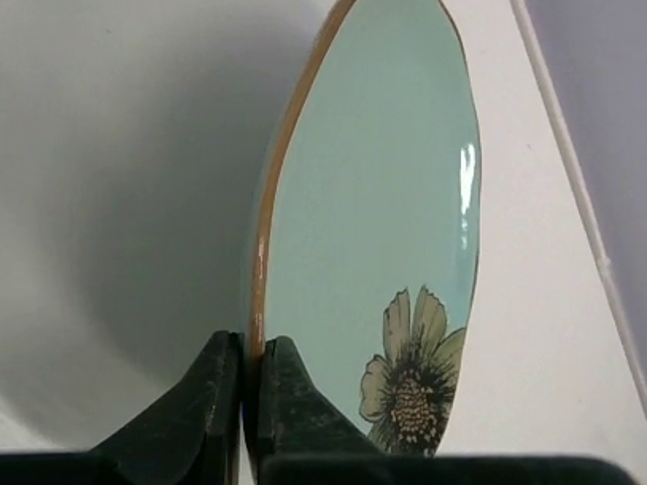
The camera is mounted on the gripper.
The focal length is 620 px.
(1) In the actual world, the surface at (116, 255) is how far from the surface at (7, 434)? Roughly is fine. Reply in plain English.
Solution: My estimate is 6 cm.
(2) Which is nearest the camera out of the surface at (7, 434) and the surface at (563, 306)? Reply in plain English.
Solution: The surface at (7, 434) is the nearer one.
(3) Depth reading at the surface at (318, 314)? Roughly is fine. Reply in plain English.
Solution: 18 cm.
